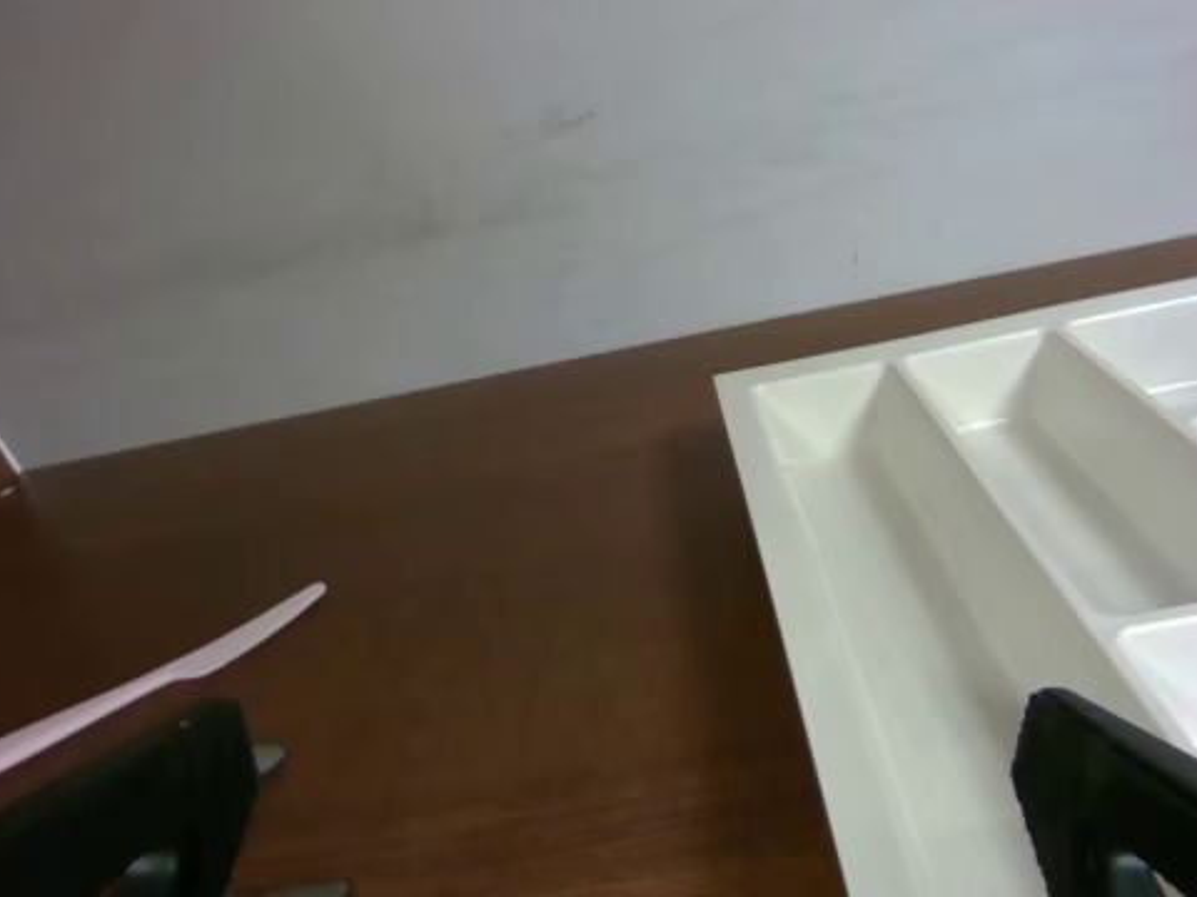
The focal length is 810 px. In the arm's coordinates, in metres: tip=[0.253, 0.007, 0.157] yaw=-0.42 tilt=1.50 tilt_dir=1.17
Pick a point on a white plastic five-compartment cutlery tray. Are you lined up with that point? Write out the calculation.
White plastic five-compartment cutlery tray: pixel (1091, 494)
Where the gripper would land if it went straight down: below the image
Offset right in the image ≈ 0.174 m
Offset up in the image ≈ 0.243 m
Image right, in the arm's axes = (cos(yaw), sin(yaw)) = (cos(-0.42), sin(-0.42)) = (0.913, -0.408)
Image up, in the arm's axes = (-sin(yaw), cos(yaw)) = (0.408, 0.913)
Move = offset right × image right + offset up × image up = 0.174 × (0.913, -0.408) + 0.243 × (0.408, 0.913) = (0.258, 0.151) m
Goal = tip + move = (0.253, 0.007) + (0.258, 0.151) = (0.511, 0.158) m
Distance to move = √(0.258² + 0.151²) = 0.299 m
Lined up (within 0.02 m)? 0.299 ≥ 0.02, so no
